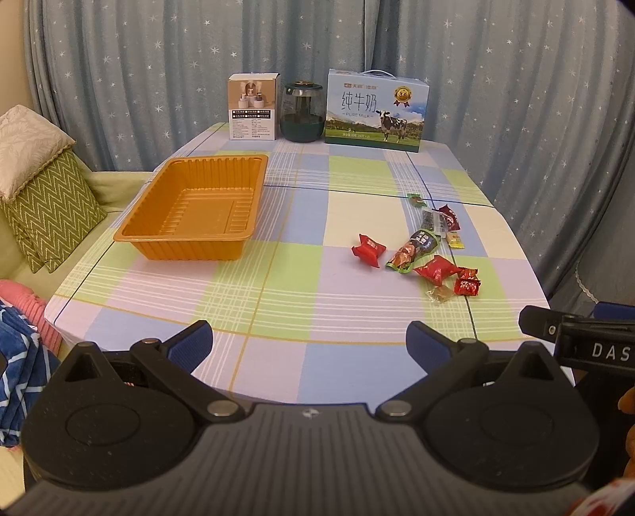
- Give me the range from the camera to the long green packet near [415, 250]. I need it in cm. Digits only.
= 43
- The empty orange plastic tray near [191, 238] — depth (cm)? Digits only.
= 36
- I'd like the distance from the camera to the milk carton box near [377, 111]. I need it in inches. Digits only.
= 28
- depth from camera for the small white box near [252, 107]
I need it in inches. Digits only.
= 29
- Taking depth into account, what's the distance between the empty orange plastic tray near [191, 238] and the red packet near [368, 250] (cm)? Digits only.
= 24
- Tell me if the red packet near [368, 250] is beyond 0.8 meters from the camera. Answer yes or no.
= No
